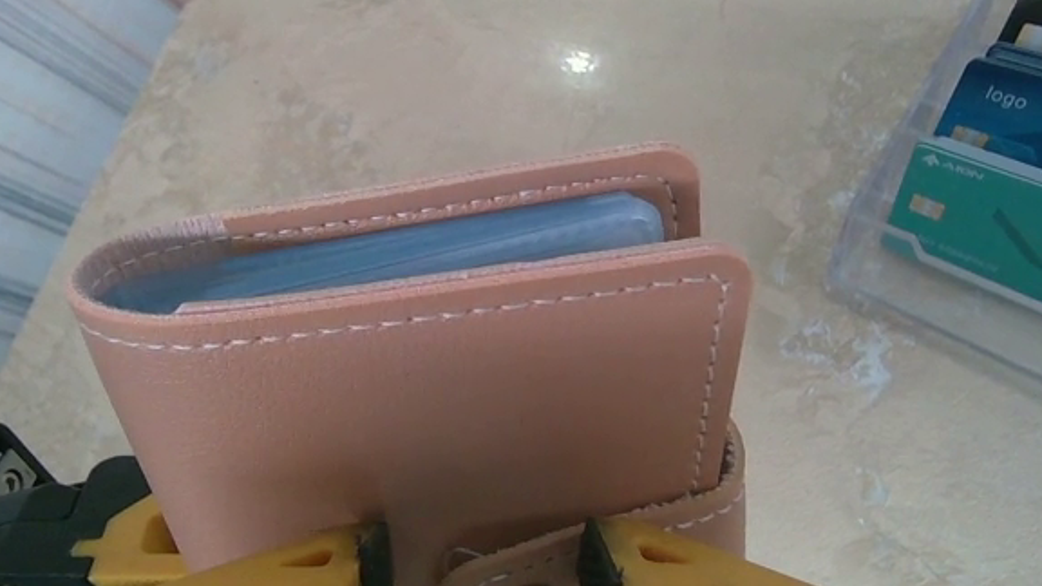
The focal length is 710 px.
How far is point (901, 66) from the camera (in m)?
0.303
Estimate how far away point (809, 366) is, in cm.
28.4
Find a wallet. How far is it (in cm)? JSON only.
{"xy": [480, 409], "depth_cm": 7.7}
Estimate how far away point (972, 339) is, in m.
0.261
